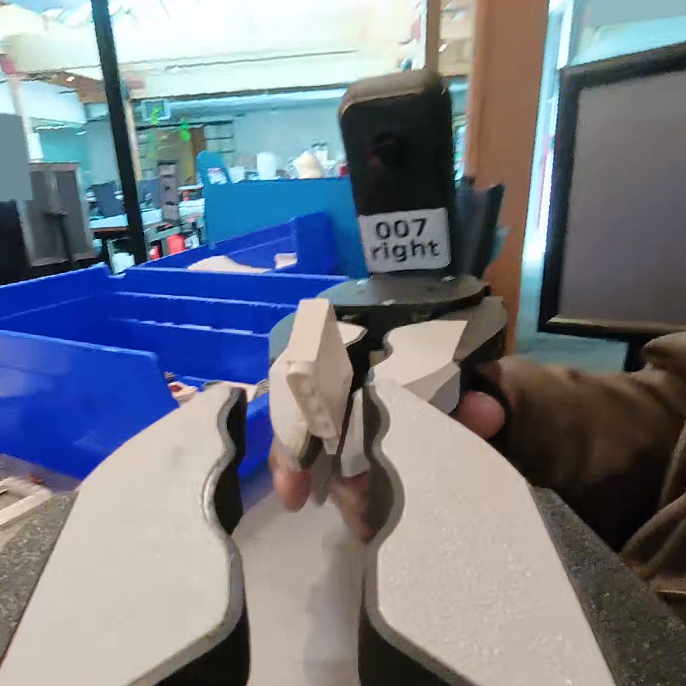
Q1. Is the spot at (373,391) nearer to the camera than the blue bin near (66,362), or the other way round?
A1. That's the spot at (373,391).

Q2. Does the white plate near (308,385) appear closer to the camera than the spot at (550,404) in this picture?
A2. Yes

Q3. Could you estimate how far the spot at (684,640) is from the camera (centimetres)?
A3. The camera is 6.7 cm from the spot at (684,640).

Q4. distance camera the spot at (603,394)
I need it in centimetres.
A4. The spot at (603,394) sits about 33.4 cm away.

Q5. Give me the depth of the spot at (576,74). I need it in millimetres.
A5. The depth is 744 mm.

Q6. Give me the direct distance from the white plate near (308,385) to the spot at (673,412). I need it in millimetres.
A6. Around 277 mm, point to point.

